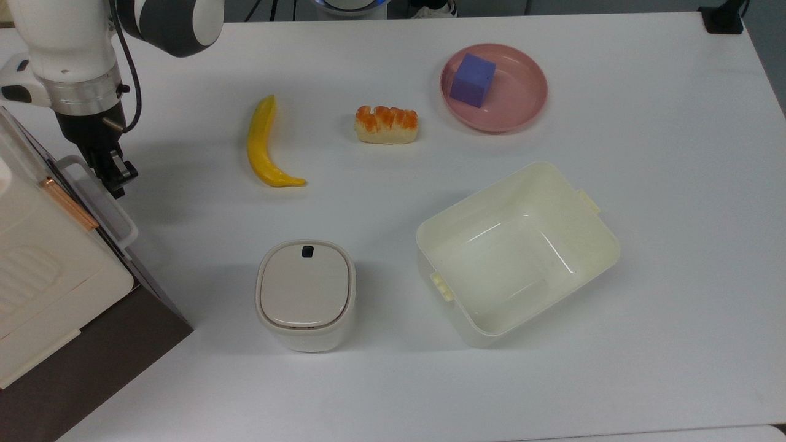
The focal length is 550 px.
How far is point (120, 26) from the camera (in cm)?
61.4
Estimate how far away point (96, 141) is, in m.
0.663
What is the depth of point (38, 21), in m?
0.529
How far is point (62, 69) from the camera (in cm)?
57.5
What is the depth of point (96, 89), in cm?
60.7
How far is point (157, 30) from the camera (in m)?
0.590
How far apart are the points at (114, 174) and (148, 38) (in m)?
0.191
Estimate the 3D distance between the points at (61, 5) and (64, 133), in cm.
18.5
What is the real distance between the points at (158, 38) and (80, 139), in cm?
16.7
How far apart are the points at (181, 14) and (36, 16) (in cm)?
13.1
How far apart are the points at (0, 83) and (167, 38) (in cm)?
19.1
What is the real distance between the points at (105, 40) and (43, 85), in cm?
8.2
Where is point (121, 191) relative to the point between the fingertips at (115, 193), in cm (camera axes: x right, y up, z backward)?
1.5, 0.3, 1.4
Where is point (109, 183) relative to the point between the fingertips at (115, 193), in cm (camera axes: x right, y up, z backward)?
1.9, 1.1, 5.4
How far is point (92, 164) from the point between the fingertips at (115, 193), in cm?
6.9
